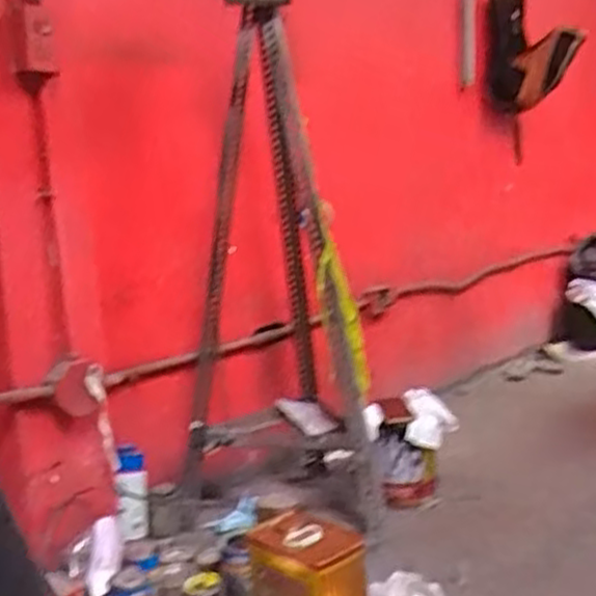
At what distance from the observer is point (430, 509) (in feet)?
5.939

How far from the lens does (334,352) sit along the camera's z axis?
65.18 inches

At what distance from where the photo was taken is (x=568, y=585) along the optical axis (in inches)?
56.84

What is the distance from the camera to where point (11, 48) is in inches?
52.71

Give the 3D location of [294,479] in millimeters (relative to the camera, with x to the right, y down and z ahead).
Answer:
(-10, 466, 2036)

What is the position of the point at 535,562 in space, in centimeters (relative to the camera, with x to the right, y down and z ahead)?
(45.8, 51.0, 154.7)

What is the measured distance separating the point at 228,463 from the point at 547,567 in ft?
2.831

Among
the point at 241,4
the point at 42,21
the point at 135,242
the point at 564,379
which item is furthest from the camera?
the point at 564,379

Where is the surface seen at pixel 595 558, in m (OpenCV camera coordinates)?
(0.570, 0.498, 1.540)

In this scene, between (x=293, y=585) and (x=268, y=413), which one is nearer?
(x=293, y=585)

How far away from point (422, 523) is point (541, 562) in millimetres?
305

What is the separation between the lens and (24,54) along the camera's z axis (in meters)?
1.330

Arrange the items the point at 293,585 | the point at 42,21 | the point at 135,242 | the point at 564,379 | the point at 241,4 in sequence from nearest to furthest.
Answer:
1. the point at 293,585
2. the point at 42,21
3. the point at 241,4
4. the point at 135,242
5. the point at 564,379

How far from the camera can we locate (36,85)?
136.2cm

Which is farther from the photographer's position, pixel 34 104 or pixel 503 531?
pixel 503 531

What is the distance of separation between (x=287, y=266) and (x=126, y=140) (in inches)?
19.16

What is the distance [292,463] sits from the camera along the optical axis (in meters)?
2.052

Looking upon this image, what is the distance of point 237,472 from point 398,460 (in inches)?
19.12

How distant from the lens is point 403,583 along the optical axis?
1.376 m

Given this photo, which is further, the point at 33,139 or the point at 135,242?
the point at 135,242

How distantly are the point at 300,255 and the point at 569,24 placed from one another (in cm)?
140.2

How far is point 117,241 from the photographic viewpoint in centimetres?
180.2

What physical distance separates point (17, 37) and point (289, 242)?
31.24 inches
